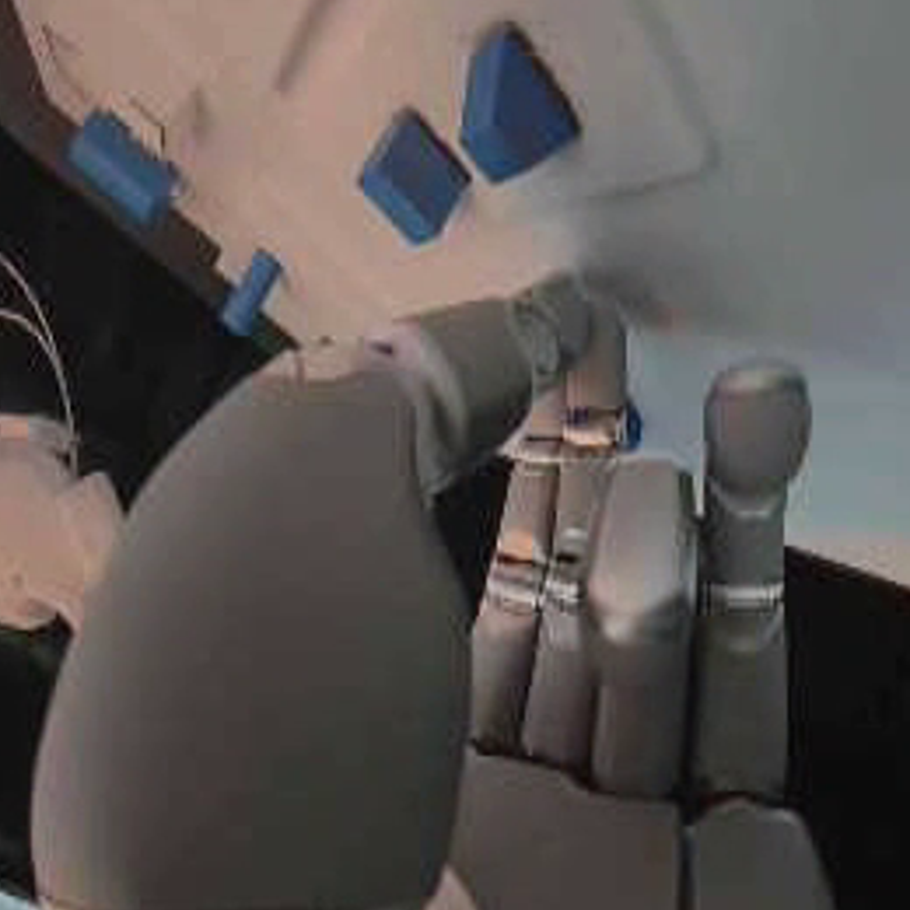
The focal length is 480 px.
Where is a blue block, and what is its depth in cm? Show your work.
Location: (516, 117)
Edge pixels: (473, 58), (541, 160)
Apparent size = sqrt((541 - 473)^2 + (160 - 58)^2) = 123 px
Actual size: about 1.9 cm
Distance from the camera = focal length * actual size / apparent size = 480 * 1.9 / 123 = 7.4 cm
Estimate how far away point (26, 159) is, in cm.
41.2
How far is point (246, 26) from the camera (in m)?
0.098
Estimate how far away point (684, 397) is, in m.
0.131
